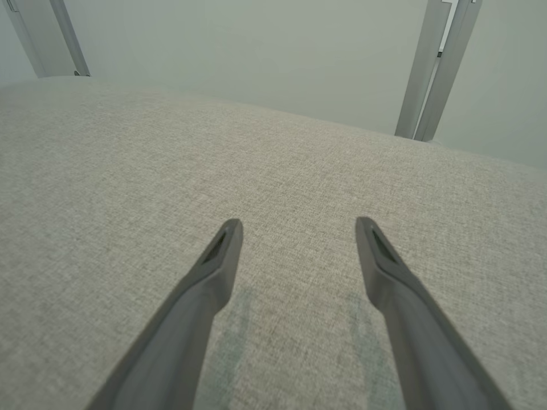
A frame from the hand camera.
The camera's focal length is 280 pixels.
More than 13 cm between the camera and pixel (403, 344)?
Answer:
No
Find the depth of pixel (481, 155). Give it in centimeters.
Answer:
Around 25.9 cm
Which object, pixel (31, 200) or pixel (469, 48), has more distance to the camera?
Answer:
Pixel (469, 48)
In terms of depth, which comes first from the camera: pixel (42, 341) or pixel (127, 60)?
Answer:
Pixel (42, 341)
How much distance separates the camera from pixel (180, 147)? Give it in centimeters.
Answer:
Around 23.2 cm
